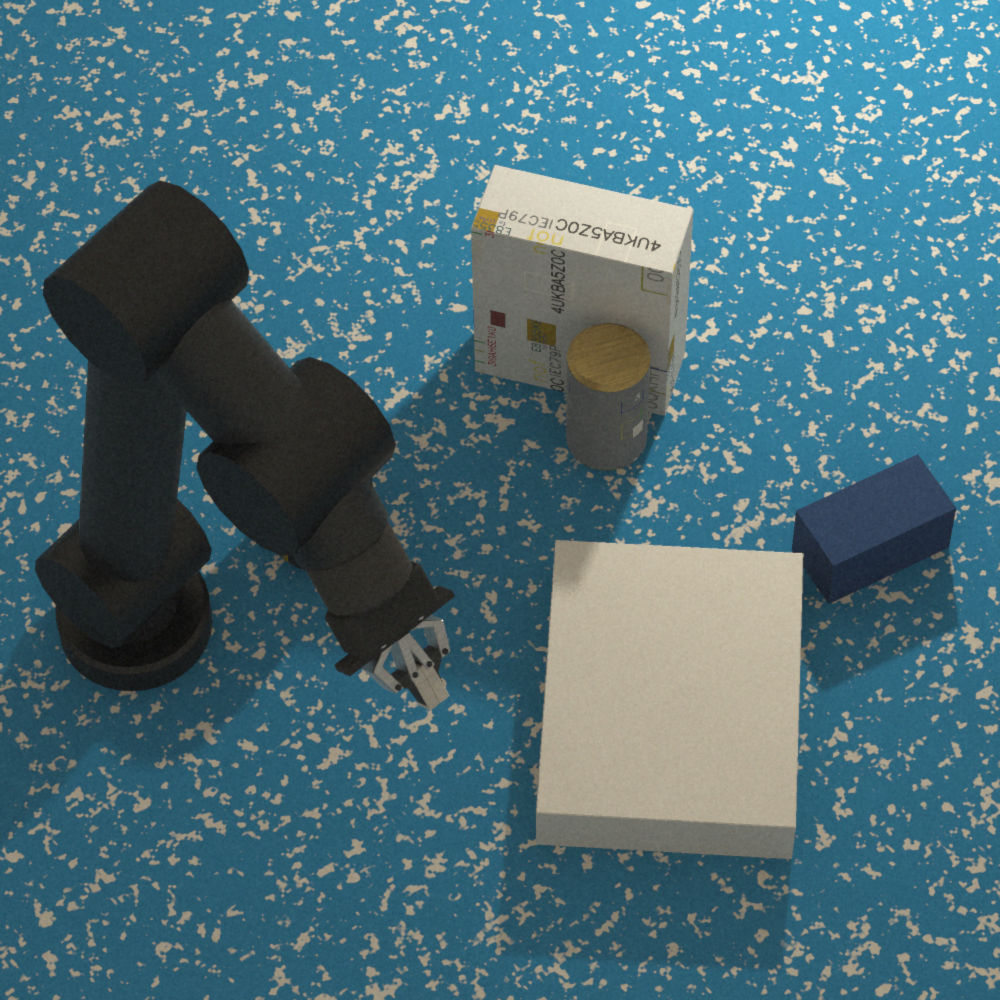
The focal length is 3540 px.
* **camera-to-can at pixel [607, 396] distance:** 9.1 feet
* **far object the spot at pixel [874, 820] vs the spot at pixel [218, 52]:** the spot at pixel [218, 52]
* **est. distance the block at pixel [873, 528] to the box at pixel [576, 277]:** 1.0 feet
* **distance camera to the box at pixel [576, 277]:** 9.1 feet
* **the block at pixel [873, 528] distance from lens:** 9.1 feet
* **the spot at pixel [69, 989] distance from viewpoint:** 8.6 feet
